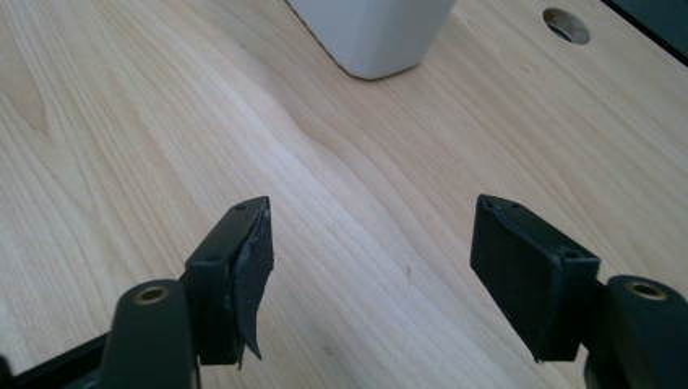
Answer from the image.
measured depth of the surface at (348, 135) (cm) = 20.5
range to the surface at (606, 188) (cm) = 23.7
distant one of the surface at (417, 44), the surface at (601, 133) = surface at (601, 133)
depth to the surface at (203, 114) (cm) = 18.9
